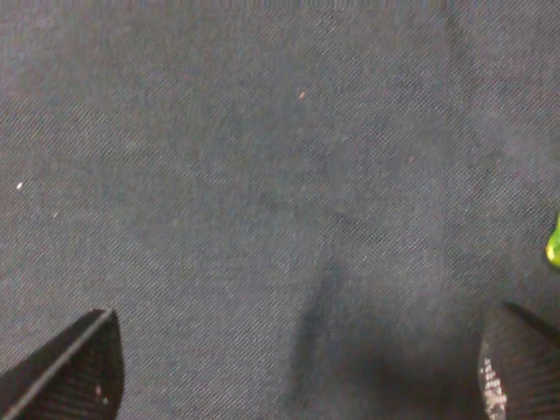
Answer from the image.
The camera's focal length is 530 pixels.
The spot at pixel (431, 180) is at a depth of 0.296 metres.
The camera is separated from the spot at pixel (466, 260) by 0.298 metres.
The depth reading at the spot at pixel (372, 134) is 0.297 metres.
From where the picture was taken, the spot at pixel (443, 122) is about 0.294 metres away.
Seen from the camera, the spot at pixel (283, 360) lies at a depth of 0.308 metres.
